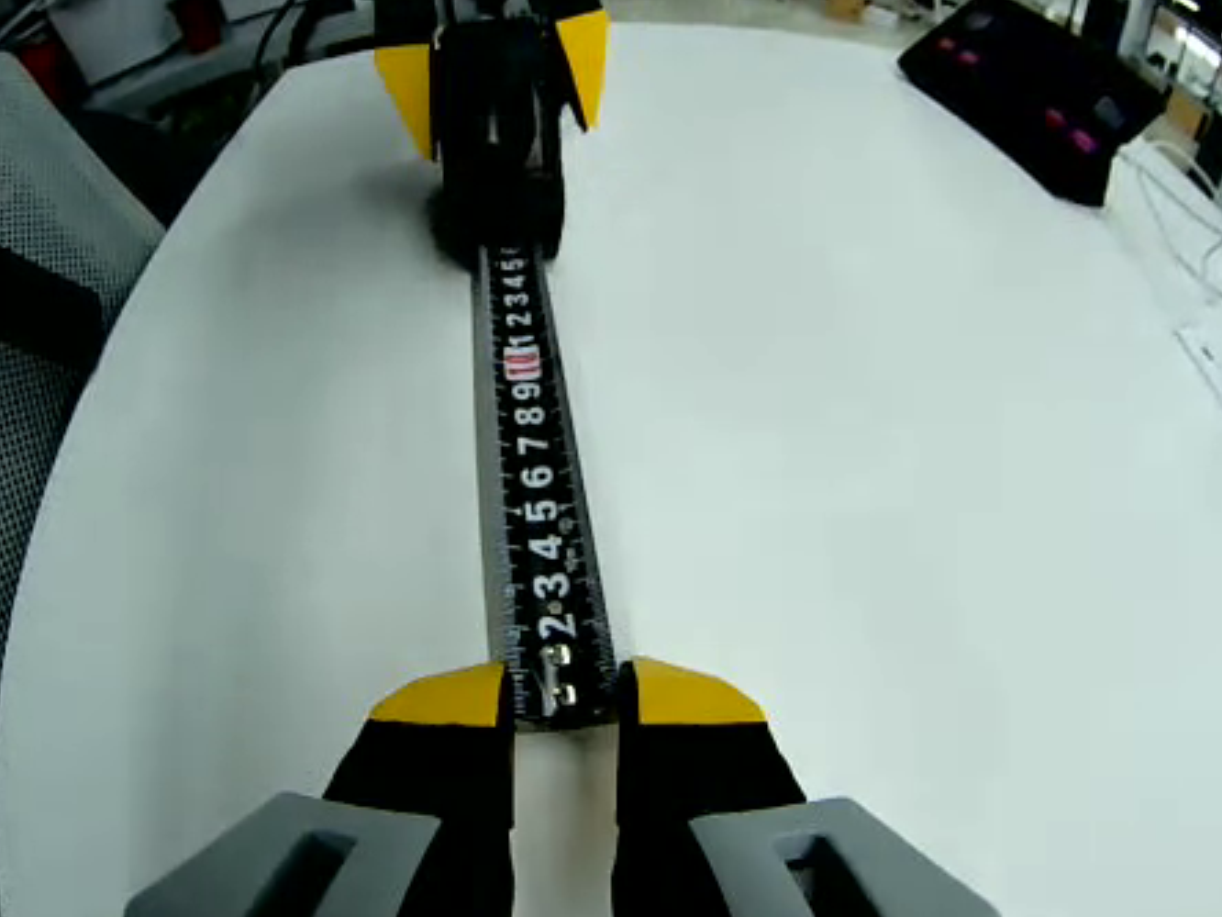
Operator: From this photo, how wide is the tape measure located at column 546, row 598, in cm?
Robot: It measures about 2.5 centimeters.
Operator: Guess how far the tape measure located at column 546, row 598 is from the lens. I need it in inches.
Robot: The camera is 5.0 inches from the tape measure located at column 546, row 598.
